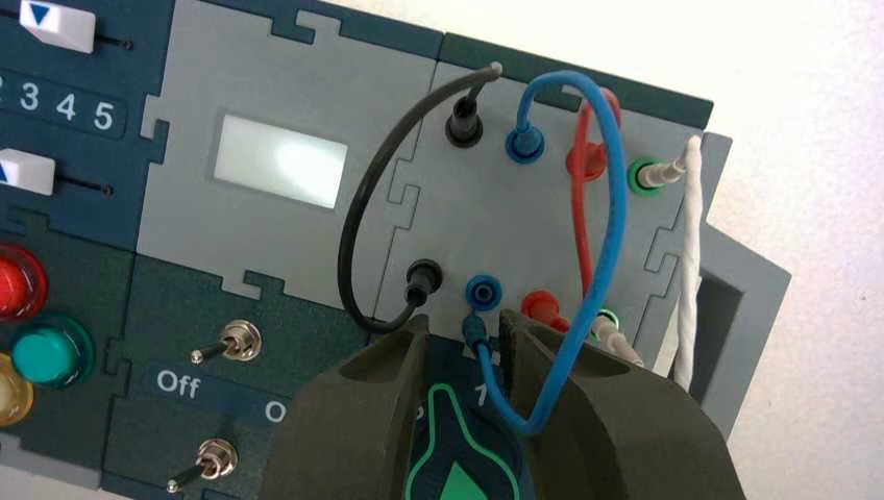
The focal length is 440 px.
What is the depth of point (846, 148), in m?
0.23
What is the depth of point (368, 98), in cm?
16.1
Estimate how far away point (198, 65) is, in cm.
16.3
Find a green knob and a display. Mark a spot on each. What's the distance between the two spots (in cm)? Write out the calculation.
Green knob: pixel (453, 458), depth ≈ 15.6 cm
Display: pixel (279, 158), depth ≈ 16.6 cm
Gap in the image plane ≈ 12.7 cm
Depth gap = 16.6 - 15.6 = 1.0 cm
Total distance = √(gap in the image plane² + depth gap²) = √(12.7² + 1.0²) = 12.7 cm
